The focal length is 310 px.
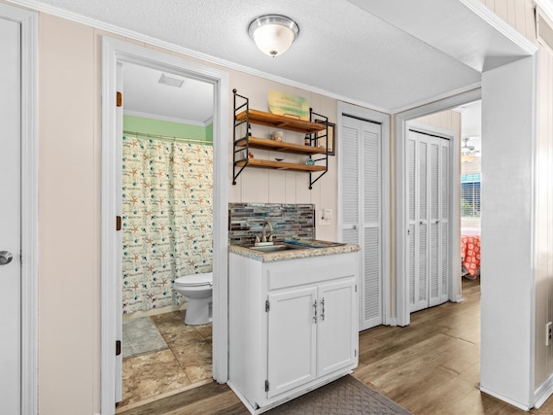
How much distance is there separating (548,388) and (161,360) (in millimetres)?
2734

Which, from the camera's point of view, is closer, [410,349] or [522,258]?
[522,258]

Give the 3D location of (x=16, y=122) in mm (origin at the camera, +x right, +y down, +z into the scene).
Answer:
(-1345, -437, 1629)

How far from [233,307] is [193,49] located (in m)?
1.77

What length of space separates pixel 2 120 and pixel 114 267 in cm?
95

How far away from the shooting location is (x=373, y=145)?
3323 mm

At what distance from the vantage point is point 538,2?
1.89 meters

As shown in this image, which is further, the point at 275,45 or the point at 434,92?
the point at 434,92

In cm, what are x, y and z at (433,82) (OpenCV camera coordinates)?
(132, -105, 263)

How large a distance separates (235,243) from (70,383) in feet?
4.07

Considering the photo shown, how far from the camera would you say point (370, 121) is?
10.8 ft

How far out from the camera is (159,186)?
3.60 meters

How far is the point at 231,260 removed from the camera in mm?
2224

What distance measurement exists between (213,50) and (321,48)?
2.35ft

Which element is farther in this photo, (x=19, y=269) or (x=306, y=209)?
(x=306, y=209)

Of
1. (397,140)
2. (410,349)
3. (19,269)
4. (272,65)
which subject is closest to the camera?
(19,269)

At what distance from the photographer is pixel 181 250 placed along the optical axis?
12.2ft

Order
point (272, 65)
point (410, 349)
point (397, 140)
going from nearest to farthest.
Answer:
1. point (272, 65)
2. point (410, 349)
3. point (397, 140)

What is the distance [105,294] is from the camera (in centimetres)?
184

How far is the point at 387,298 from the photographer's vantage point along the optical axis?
333cm

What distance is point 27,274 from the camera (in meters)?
1.64

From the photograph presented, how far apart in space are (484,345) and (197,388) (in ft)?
6.44

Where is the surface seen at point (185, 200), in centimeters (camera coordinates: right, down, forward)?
(-109, -8, 375)
